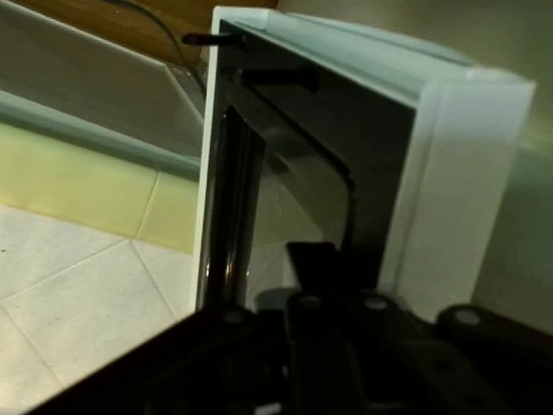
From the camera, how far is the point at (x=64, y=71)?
68.4 centimetres.
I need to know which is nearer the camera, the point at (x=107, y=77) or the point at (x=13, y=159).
The point at (x=13, y=159).
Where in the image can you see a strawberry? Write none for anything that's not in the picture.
none
